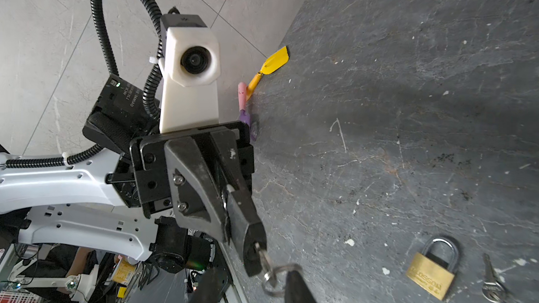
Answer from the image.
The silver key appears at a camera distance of 21cm.
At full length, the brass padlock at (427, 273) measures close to 5cm.
